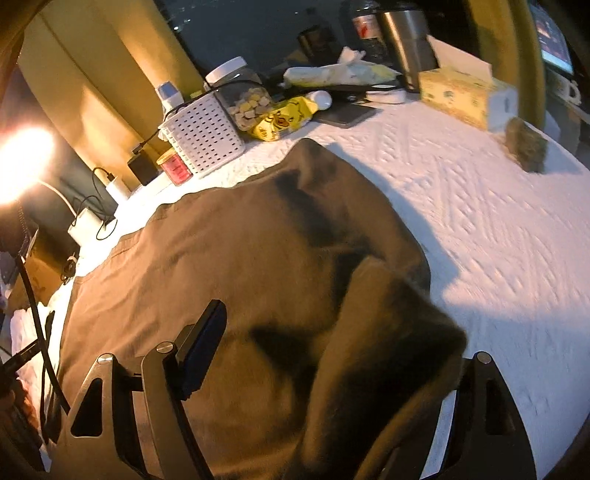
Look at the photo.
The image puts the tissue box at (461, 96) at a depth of 16.7 cm.
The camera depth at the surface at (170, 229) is 22.9 cm.
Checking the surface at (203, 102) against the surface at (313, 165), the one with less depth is the surface at (313, 165).
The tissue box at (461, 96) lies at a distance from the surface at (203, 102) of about 33.7 cm.
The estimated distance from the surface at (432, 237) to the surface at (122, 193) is 52.5 cm.
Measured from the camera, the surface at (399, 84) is 26.6 cm away.
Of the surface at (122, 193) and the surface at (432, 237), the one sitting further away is the surface at (122, 193).
